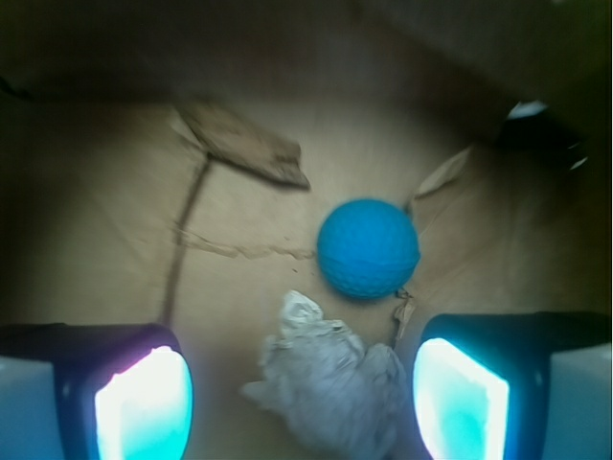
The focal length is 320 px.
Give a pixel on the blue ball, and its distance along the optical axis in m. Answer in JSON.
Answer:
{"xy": [369, 247], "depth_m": 0.109}

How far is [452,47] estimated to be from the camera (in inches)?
4.15

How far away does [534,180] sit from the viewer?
135 mm

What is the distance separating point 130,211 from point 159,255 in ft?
0.081

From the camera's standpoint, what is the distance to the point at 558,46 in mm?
76

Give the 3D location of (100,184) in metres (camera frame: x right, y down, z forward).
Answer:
(-0.088, -0.023, 0.141)

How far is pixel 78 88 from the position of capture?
0.460 feet

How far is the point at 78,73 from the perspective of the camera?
13.4 centimetres

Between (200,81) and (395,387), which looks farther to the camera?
(200,81)

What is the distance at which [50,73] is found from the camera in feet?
0.425

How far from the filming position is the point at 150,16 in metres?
0.118

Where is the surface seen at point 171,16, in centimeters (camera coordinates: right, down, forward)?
(-4.8, -8.7, 12.0)

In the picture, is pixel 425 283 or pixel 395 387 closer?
pixel 395 387

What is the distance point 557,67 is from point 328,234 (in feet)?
0.286

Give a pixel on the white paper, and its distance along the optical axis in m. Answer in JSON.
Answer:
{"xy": [330, 388], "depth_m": 0.098}

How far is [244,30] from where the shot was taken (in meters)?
0.127

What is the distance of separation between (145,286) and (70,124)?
8.6 centimetres

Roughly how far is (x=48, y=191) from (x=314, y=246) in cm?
12.7
